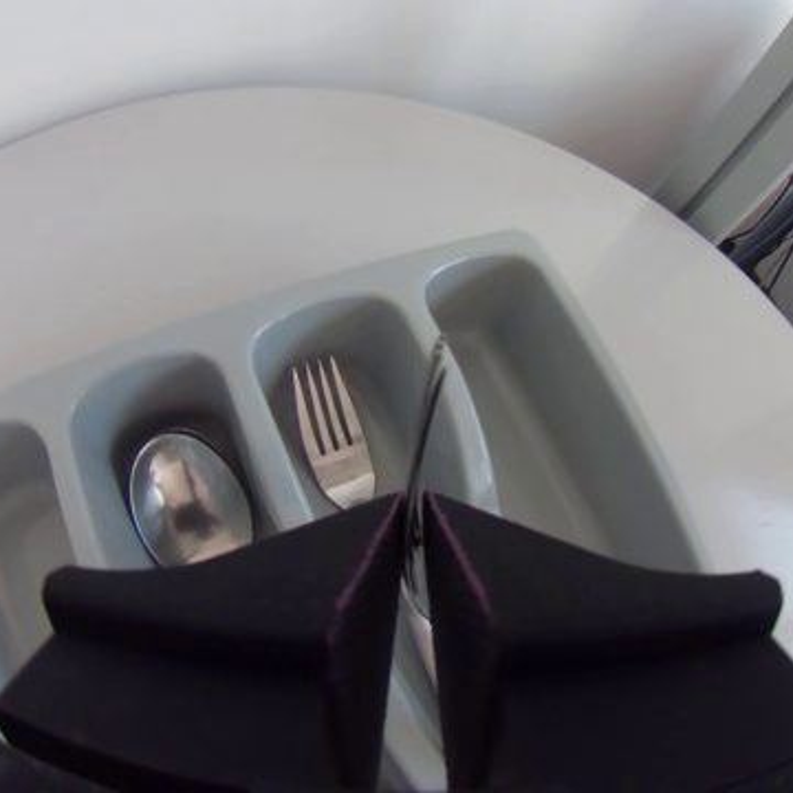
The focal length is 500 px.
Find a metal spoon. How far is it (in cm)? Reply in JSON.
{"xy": [188, 503], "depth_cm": 15.7}
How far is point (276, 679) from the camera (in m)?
0.039
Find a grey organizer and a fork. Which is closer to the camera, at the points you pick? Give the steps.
Grey organizer: at (3, 481), depth ~ 14.1 cm
Fork: at (331, 428), depth ~ 19.0 cm
Comparison: 14.1 < 19.0
Closer: grey organizer
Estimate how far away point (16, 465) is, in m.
0.138
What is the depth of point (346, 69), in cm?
36.1
